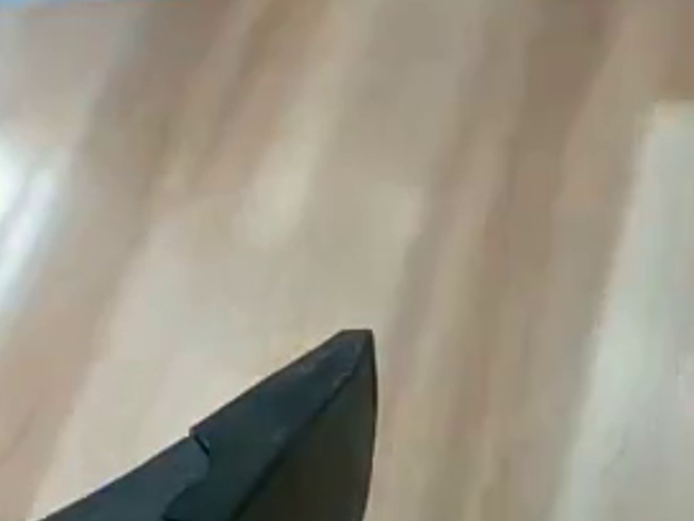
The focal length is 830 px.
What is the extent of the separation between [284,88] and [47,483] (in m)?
0.129

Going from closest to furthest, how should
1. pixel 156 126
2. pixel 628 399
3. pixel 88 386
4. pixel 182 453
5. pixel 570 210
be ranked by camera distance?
pixel 182 453 → pixel 628 399 → pixel 570 210 → pixel 88 386 → pixel 156 126

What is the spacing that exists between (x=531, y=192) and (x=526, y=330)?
0.127 ft

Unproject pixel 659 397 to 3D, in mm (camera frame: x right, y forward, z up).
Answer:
(77, 195, -34)

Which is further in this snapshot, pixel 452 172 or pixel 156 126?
pixel 156 126

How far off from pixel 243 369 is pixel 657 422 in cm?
10.9

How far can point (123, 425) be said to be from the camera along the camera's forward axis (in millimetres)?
237

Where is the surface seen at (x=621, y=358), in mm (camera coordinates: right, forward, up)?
(69, 201, -25)

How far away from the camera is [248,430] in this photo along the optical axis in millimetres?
78

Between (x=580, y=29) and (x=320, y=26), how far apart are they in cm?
8.2

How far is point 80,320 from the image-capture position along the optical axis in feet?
0.827

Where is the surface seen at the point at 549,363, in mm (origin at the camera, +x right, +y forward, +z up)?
(52, 206, -26)

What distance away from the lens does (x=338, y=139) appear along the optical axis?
0.247m

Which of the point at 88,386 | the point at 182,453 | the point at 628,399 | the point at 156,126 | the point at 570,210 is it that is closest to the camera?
the point at 182,453

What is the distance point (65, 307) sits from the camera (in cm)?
25.5

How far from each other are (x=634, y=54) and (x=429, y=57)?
0.061 metres

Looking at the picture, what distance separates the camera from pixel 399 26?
254mm

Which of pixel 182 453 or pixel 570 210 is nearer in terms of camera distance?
pixel 182 453

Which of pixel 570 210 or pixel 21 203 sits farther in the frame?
pixel 21 203

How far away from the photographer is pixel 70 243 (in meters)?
0.262

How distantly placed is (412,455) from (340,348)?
117mm

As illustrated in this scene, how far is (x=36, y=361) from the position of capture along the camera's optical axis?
252 millimetres

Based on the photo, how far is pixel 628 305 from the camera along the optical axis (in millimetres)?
204
